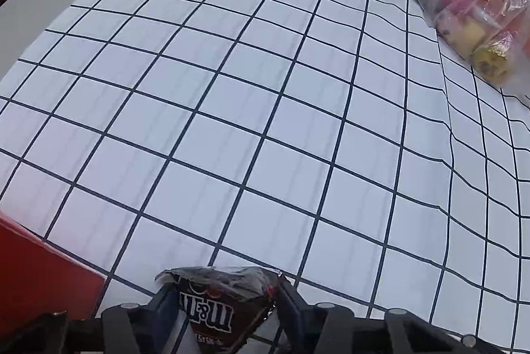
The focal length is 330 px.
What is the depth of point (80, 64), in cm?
21.4
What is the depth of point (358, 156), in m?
0.202
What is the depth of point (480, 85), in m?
0.247
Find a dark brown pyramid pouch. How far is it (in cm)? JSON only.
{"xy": [225, 306], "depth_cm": 13.1}
